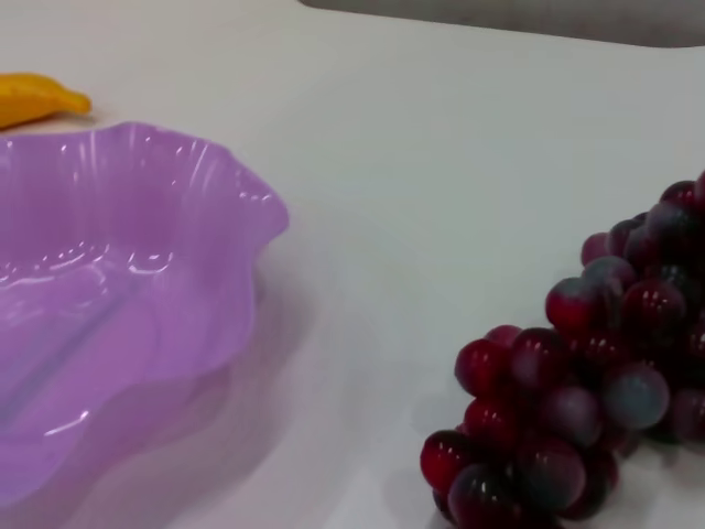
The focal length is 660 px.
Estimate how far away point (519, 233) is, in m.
0.319
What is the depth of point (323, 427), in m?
0.243
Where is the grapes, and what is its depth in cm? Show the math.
Position in the image: (578, 397)
Edge pixels: (561, 434), (588, 392)
Span in the image = √((588 − 561)² + (434 − 392)²) = 50 px
Real span ≈ 1.5 cm
Depth = focal length × real span / span in the image = 660 × 1.5 / 50 = 19.8 cm
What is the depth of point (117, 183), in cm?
32.7
